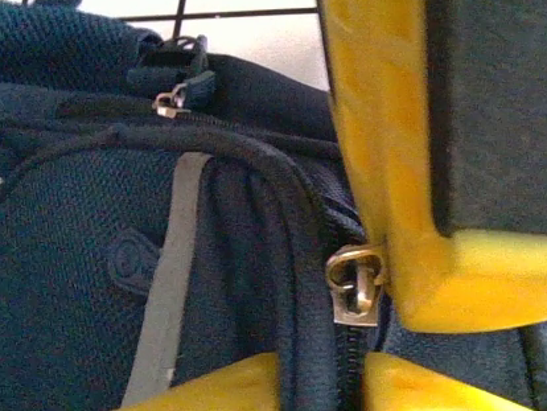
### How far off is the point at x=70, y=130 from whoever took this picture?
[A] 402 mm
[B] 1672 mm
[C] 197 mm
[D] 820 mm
C

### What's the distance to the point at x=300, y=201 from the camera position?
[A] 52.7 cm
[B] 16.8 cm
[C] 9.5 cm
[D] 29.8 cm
C

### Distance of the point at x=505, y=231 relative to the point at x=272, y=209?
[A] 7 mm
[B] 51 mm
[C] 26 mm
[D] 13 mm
B

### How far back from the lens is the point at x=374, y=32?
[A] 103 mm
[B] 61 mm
B

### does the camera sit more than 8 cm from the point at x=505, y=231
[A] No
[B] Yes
A

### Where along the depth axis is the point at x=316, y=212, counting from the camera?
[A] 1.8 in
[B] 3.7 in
B

